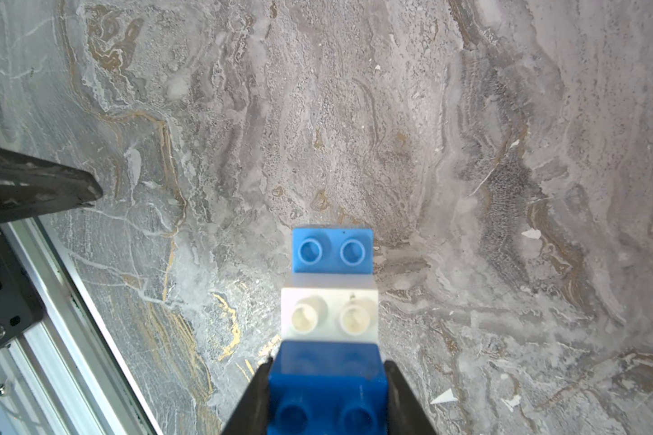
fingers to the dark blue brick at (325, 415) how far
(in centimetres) 1.6 centimetres, roughly.
